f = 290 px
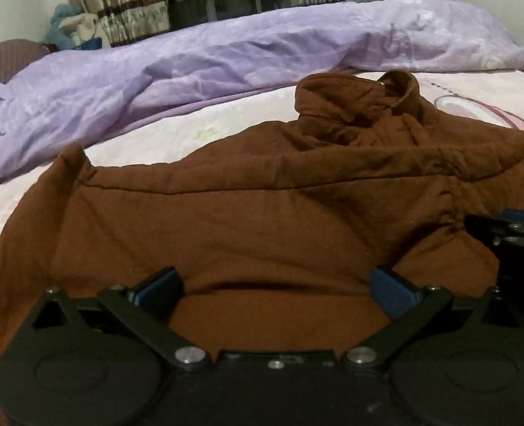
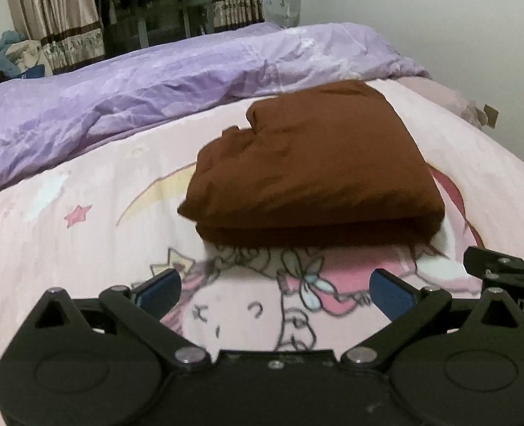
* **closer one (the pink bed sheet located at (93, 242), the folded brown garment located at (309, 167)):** The folded brown garment.
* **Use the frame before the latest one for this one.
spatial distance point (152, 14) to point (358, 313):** 230.6 cm.
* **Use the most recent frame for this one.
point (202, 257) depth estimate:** 30.8 cm.
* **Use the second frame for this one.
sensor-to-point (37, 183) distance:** 51.1 cm.
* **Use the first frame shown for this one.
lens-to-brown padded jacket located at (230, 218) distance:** 15.7 cm.
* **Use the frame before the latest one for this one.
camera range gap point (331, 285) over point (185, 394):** 8.4 cm.
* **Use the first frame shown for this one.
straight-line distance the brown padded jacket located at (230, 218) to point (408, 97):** 18.0 cm.
